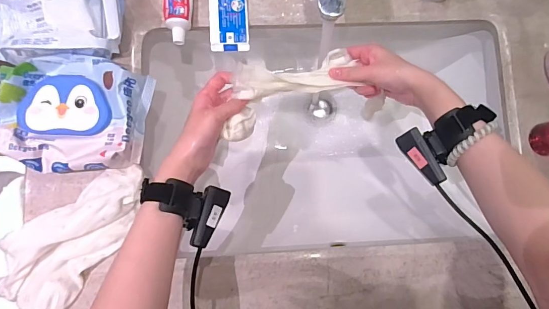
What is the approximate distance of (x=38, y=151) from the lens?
0.459 meters

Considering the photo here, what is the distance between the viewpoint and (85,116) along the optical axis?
44.9 centimetres

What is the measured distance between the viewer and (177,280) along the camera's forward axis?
47.4 centimetres

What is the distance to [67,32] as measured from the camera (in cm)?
45.7

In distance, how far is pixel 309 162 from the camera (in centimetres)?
64.9

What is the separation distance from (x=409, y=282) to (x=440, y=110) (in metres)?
0.232

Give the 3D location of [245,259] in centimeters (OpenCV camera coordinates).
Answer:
(-3.4, 13.4, 47.4)

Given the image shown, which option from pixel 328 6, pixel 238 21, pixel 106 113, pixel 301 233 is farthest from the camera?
pixel 301 233

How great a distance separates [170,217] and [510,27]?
1.709ft

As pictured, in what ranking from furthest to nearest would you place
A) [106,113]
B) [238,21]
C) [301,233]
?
[301,233], [238,21], [106,113]

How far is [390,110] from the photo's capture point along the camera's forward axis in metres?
0.653

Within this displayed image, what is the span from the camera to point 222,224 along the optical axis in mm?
578

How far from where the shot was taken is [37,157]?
18.12 inches

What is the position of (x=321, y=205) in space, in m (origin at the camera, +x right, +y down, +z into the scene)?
(0.082, 0.085, 0.599)

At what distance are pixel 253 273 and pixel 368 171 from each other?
0.926 feet

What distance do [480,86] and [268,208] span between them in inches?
15.79

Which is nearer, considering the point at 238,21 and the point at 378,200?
the point at 238,21

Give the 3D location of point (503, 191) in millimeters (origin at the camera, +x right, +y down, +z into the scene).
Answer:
(216, 35, 319)

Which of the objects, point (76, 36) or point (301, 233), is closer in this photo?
point (76, 36)

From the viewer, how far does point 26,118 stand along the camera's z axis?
1.518ft

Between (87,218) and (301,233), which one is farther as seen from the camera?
(301,233)

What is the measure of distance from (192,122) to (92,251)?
0.697ft

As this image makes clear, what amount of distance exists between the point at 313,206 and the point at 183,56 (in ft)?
1.079
